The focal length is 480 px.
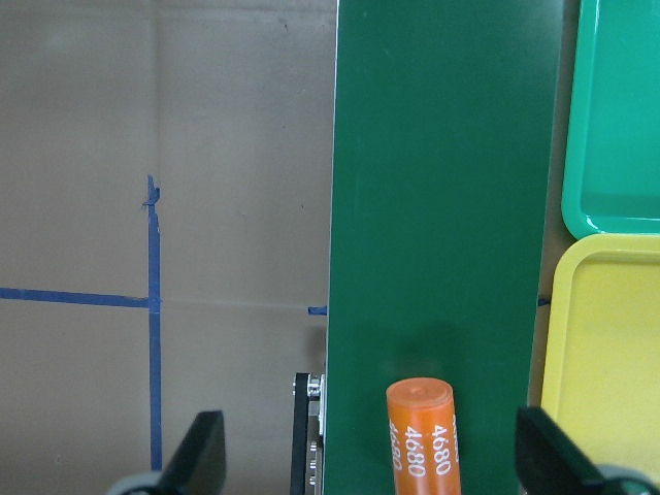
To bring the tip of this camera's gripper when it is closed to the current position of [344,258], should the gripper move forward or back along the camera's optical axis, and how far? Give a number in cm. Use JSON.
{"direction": "forward", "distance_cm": 18.0}

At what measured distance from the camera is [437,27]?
0.317m

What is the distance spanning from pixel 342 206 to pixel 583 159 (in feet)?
0.632

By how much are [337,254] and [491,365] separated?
0.139 metres

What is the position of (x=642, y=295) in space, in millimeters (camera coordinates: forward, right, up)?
(403, 260, -43)

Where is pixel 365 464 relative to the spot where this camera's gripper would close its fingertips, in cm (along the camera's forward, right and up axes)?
(20.0, 1.1, -10.7)

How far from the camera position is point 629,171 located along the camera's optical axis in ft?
1.281

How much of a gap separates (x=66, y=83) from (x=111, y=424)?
1.014 ft

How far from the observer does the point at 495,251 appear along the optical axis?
0.336 meters

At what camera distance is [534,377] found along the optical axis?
1.357 feet

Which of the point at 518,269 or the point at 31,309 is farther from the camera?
the point at 31,309

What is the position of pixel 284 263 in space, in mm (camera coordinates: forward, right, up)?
(417, -45, -17)

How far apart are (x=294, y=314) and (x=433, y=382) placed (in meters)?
0.142

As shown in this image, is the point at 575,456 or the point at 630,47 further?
the point at 630,47

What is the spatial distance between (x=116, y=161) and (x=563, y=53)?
1.251 feet

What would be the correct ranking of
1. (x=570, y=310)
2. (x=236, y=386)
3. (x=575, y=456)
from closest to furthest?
(x=575, y=456) → (x=570, y=310) → (x=236, y=386)

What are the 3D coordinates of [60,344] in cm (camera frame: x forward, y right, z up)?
(43.6, -25.3, -9.2)

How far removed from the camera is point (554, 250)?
0.402 metres

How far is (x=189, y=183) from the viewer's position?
16.19 inches

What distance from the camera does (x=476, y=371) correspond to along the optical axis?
0.348 meters

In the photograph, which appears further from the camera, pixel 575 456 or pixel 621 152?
pixel 621 152

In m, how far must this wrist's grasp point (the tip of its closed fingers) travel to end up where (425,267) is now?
0.193

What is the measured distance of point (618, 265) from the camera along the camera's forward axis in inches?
15.76

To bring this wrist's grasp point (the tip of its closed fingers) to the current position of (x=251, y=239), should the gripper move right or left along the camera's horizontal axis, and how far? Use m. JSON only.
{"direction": "left", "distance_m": 0.085}

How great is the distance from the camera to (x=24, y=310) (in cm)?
43.3

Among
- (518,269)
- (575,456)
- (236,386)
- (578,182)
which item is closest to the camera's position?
(575,456)

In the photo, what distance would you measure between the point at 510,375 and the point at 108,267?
0.347 m
